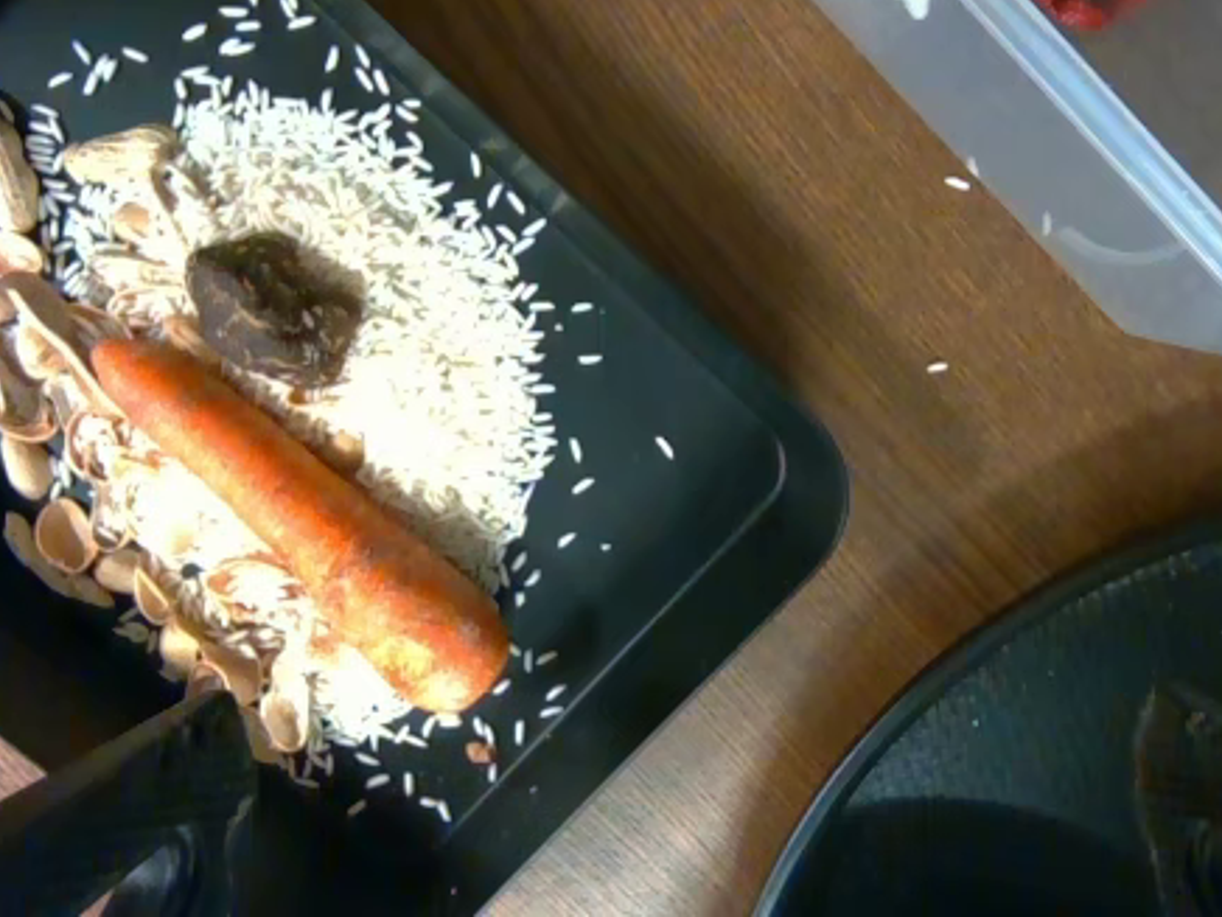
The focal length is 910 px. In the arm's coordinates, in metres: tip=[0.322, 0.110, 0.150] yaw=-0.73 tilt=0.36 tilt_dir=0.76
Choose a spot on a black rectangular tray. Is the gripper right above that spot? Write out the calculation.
Black rectangular tray: at (707, 525)
Spot straight below the gripper: (681, 484)
Offset right in the picture ≈ 0.007 m
Offset up in the picture ≈ -0.011 m
Picture right, in the arm's axes = (cos(yaw), sin(yaw)) = (cos(-0.73), sin(-0.73)) = (0.745, -0.667)
Picture up, in the arm's axes = (-sin(yaw), cos(yaw)) = (0.667, 0.745)
Move = offset right × picture right + offset up × picture up = 0.007 × (0.745, -0.667) + (-0.011) × (0.667, 0.745) = (-0.002, -0.013) m
Target = tip + move = (0.322, 0.110) + (-0.002, -0.013) = (0.320, 0.097) m
Distance to move = √((-0.002)² + (-0.013)²) = 0.013 m
Lined up (within 0.02 m)? 0.013 < 0.02, so yes
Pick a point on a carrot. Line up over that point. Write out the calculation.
Carrot: at (407, 609)
Spot straight below the gripper: (681, 484)
Offset right in the picture ≈ -0.067 m
Offset up in the picture ≈ -0.026 m
Picture right, in the arm's axes = (cos(yaw), sin(yaw)) = (cos(-0.73), sin(-0.73)) = (0.745, -0.667)
Picture up, in the arm's axes = (-sin(yaw), cos(yaw)) = (0.667, 0.745)
Move = offset right × picture right + offset up × picture up = -0.067 × (0.745, -0.667) + (-0.026) × (0.667, 0.745) = (-0.067, 0.025) m
Target = tip + move = (0.322, 0.110) + (-0.067, 0.025) = (0.255, 0.135) m
Distance to move = √((-0.067)² + 0.025²) = 0.072 m
Lined up to begin with (within 0.02 m)? 0.072 ≥ 0.02, so no
